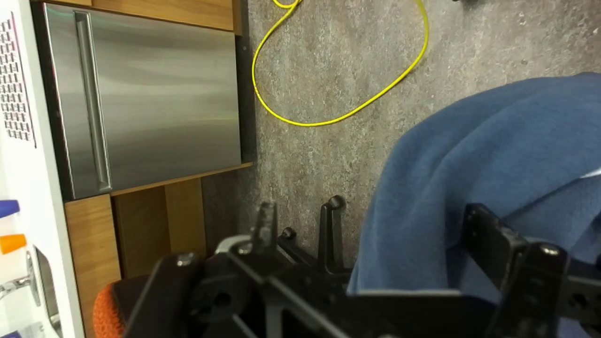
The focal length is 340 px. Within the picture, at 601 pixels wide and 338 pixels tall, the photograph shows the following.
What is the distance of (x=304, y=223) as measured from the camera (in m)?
1.438

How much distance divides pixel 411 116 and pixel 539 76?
0.342 metres

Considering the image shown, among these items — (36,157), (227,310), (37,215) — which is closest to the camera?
(227,310)

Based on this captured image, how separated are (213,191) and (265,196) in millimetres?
398

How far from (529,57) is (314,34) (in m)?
0.697

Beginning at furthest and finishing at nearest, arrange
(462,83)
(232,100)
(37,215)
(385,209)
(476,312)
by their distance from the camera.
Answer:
(232,100) > (37,215) > (462,83) > (385,209) > (476,312)

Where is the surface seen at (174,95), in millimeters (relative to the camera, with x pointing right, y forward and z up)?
(-477, 1296, 278)

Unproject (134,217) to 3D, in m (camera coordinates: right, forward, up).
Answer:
(-0.754, 1.550, -0.215)

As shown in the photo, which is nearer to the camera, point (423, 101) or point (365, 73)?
point (423, 101)

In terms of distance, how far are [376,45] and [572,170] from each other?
105.5cm

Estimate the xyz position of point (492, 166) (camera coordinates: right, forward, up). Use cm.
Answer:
(9.0, 16.3, 0.1)

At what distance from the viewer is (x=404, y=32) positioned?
41.25 inches

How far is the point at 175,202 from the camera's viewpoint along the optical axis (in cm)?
175.1

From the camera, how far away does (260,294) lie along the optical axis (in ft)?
0.328

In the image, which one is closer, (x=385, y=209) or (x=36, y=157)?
(x=385, y=209)

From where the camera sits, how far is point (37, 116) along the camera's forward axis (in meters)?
1.005

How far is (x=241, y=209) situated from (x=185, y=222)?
0.336 metres

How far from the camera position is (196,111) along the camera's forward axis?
1.364 meters

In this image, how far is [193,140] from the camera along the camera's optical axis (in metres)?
1.372

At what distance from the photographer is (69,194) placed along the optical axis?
3.604 ft

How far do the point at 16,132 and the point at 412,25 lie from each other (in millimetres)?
1325

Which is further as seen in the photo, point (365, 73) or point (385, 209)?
point (365, 73)

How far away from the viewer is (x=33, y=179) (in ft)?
3.736
